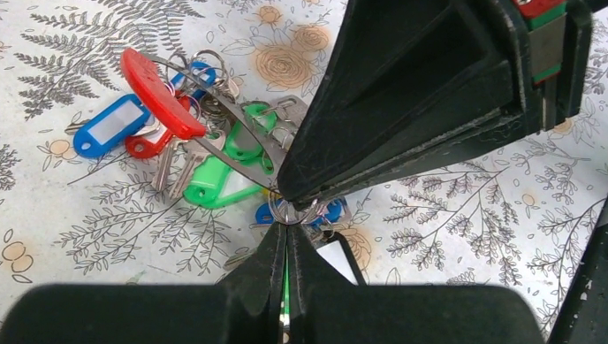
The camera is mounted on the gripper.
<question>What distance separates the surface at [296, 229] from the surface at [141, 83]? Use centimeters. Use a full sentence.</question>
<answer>distance from the surface at [296, 229] to the surface at [141, 83] is roughly 9.0 cm</answer>
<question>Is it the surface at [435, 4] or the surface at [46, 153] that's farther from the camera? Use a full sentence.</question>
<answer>Comparing the surface at [435, 4] with the surface at [46, 153], the object at greater depth is the surface at [46, 153].</answer>
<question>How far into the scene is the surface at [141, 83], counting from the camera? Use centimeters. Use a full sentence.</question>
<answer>The surface at [141, 83] has a depth from the camera of 15.7 cm.</answer>
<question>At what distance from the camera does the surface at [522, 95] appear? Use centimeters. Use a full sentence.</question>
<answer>The depth at the surface at [522, 95] is 10.4 cm.</answer>
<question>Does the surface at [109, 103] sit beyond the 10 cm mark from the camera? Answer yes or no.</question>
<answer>Yes.</answer>
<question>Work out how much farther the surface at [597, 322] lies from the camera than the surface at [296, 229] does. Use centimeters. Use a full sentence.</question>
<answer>Along the optical axis, the surface at [597, 322] is offset behind the surface at [296, 229] by 8.9 cm.</answer>
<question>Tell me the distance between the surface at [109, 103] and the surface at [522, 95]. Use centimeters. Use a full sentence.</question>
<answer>Measured in 3D, the distance from the surface at [109, 103] to the surface at [522, 95] is 22.0 cm.</answer>
